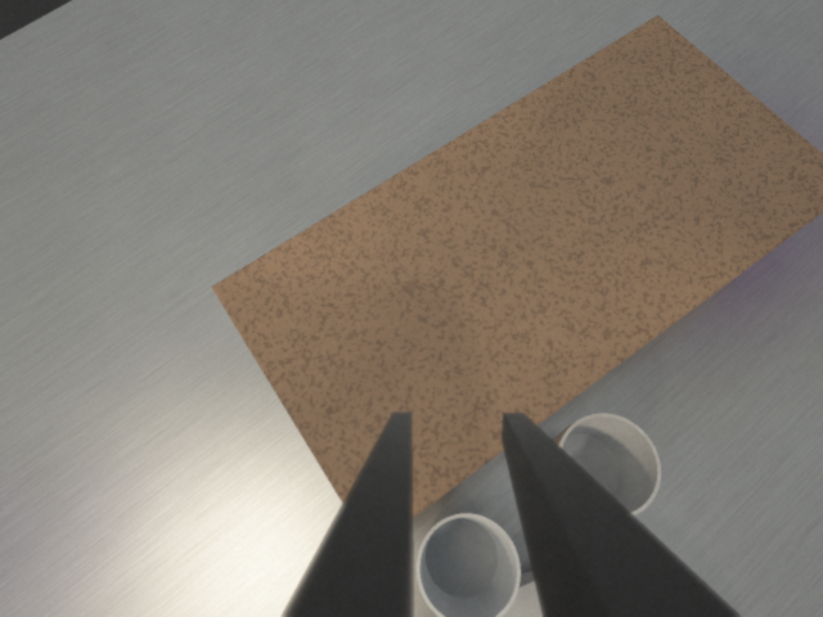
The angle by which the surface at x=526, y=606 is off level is 0°.
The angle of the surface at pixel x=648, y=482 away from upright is 1°.
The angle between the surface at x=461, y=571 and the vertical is 90°.
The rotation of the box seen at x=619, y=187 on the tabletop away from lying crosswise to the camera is 35°.
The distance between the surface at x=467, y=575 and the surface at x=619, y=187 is 0.158m.
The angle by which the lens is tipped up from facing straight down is 20°.
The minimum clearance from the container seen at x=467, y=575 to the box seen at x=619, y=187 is 0.006m.
